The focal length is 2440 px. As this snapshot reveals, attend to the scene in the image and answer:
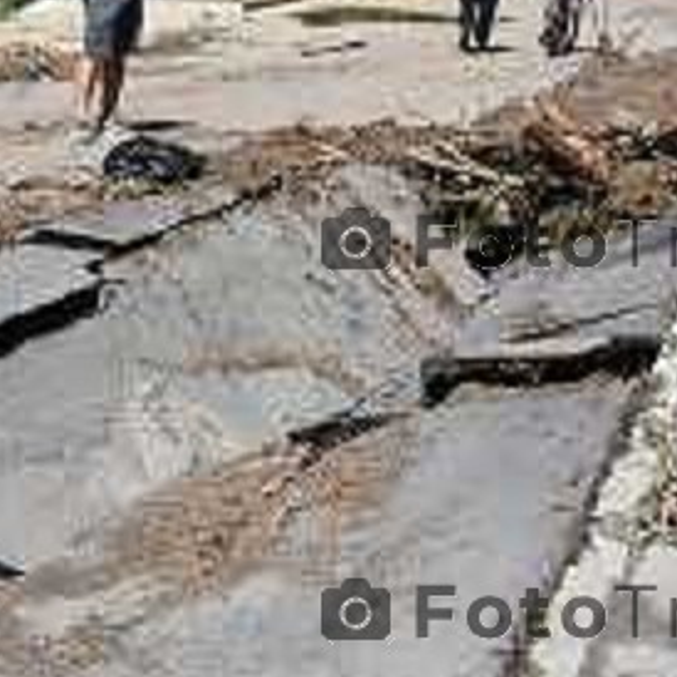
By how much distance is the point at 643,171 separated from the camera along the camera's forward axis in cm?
1387

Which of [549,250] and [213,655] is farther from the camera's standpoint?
[549,250]

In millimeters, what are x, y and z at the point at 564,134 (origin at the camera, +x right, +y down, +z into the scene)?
(1330, -1200, 14393)

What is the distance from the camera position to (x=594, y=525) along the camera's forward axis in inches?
288

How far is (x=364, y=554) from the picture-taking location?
25.8 feet

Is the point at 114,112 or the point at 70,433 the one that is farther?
the point at 114,112

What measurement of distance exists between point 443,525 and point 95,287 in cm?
386

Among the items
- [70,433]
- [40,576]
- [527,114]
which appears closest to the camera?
[40,576]

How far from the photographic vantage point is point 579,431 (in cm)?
871

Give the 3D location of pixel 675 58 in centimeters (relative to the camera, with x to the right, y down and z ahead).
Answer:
(306, -255, 2222)

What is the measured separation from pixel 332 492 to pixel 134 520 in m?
1.16

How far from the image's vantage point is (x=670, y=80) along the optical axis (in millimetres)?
19747

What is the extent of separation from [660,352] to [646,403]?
863mm

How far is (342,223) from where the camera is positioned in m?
13.9

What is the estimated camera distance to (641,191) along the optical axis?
1342 centimetres

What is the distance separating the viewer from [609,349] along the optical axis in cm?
979

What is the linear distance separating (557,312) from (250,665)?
440 centimetres

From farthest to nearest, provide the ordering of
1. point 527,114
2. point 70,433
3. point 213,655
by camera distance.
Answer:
point 527,114 > point 70,433 > point 213,655

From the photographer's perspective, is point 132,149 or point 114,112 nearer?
point 132,149

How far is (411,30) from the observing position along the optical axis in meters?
25.7

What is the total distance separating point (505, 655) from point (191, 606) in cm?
160

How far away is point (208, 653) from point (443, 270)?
23.7ft

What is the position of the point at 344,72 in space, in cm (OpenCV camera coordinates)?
(6, -233, 2137)
